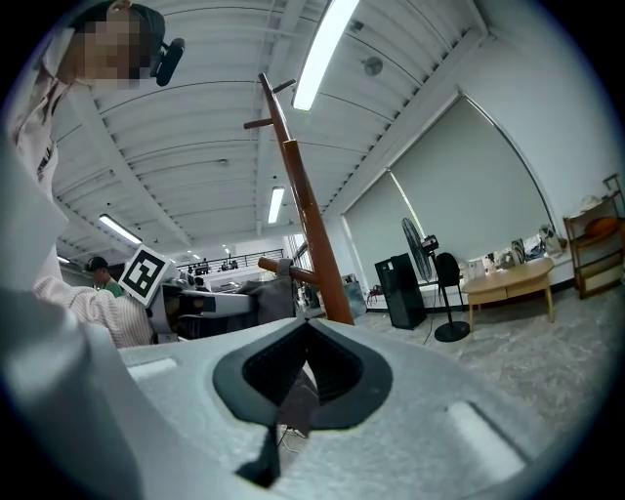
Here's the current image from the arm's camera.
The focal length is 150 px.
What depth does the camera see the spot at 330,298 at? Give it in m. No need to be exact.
0.2 meters
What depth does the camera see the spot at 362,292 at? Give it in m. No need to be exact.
3.4 meters
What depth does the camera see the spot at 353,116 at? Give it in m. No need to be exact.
1.6 meters
